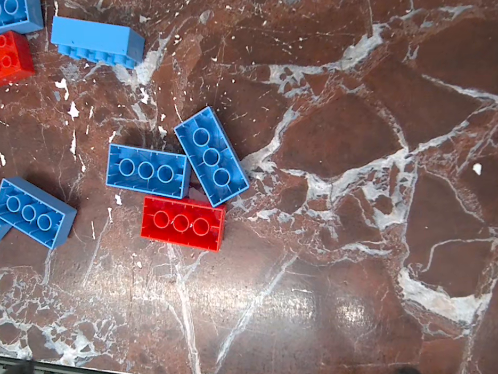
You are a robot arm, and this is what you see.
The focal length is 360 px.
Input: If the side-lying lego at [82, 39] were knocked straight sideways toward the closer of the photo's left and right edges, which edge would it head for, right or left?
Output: left
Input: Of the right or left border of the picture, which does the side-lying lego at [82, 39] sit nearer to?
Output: left
